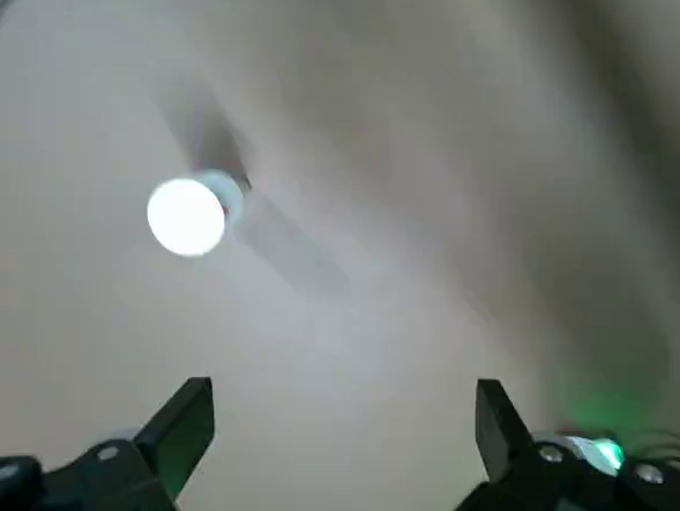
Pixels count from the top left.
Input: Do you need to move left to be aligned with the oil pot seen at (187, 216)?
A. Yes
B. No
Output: A
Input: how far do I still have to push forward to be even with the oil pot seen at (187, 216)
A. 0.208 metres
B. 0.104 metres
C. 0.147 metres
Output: A
